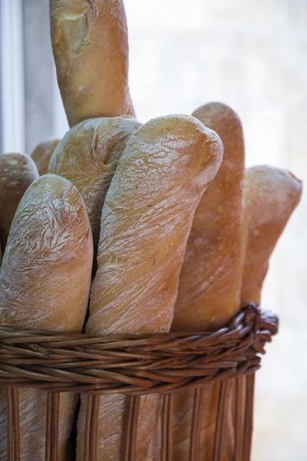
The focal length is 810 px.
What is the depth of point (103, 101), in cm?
95.1
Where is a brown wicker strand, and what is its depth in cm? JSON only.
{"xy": [249, 416], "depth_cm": 93.4}
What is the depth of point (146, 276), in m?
0.84
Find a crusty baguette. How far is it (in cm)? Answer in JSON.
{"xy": [265, 222], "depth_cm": 99.4}
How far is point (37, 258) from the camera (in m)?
0.81
